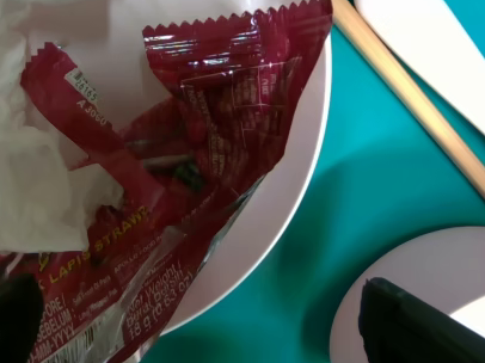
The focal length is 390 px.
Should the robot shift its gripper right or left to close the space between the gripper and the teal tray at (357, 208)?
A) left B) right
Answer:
B)
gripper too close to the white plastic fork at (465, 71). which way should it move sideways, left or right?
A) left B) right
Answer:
A)
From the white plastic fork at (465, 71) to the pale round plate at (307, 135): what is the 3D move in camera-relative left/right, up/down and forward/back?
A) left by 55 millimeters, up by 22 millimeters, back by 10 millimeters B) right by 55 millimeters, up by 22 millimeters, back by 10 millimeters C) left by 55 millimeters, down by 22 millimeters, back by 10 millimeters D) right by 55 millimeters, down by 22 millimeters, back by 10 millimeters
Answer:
C)
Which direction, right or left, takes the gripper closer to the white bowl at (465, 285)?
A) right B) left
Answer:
A)
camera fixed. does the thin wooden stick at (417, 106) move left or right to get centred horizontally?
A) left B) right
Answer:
A)
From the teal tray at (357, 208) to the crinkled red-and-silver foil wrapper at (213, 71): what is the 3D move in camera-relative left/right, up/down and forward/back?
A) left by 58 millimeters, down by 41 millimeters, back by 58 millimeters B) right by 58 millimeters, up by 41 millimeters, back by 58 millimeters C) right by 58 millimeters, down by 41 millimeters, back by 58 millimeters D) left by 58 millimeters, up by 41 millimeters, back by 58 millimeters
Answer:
D)
